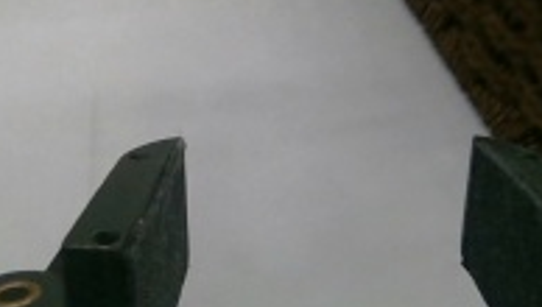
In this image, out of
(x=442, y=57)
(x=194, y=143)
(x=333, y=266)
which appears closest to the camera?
(x=333, y=266)

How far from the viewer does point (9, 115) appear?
0.189 meters

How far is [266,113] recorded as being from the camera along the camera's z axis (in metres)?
0.199

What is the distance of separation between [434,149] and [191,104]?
0.079 m

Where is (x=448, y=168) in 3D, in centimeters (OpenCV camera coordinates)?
(5.5, 0.5, 19.0)

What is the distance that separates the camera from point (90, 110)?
0.634ft

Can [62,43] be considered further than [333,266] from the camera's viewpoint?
Yes

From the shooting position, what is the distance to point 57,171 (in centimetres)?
17.9

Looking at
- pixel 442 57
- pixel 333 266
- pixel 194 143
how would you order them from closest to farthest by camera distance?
1. pixel 333 266
2. pixel 194 143
3. pixel 442 57

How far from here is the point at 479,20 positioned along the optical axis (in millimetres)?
193

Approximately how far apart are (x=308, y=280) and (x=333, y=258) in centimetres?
1.0

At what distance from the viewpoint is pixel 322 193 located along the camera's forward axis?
0.181m

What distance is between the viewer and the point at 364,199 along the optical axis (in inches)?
7.16

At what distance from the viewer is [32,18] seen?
214 mm

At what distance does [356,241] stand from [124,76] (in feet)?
0.309

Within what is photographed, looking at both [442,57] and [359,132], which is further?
[442,57]

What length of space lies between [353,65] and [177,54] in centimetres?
6.2

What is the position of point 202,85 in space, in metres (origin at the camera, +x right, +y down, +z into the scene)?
(-0.023, -0.023, 0.204)

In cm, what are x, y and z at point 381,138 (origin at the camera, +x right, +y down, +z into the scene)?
(3.5, -0.5, 19.5)

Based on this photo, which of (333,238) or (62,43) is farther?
(62,43)

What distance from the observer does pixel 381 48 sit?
0.219 metres
